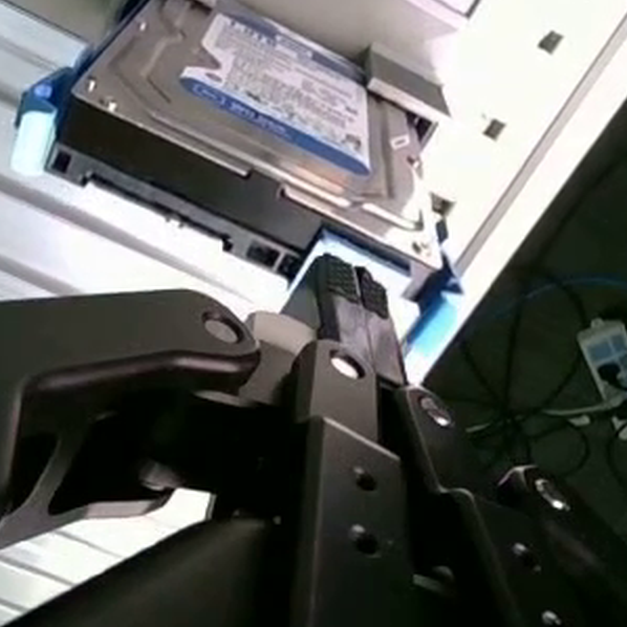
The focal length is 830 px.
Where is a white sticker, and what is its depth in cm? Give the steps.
Position in the image: (300, 95)
Edges: (204, 45), (369, 127)
Size in the image = sqrt((369 - 204)^2 + (127 - 45)^2) = 184 px
Physical size: about 5.7 cm
Depth = focal length * physical size / size in the image = 830 * 5.7 / 184 = 25.7 cm
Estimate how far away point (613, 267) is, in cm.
126.1
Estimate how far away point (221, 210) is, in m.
0.21
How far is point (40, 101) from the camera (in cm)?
18.7
